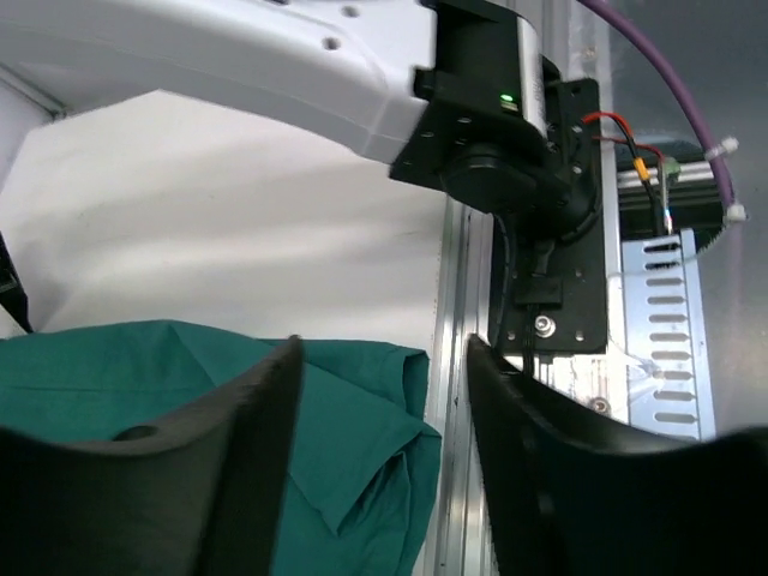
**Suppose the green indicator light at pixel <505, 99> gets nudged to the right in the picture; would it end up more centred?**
no

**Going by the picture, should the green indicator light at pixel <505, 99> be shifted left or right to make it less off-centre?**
left

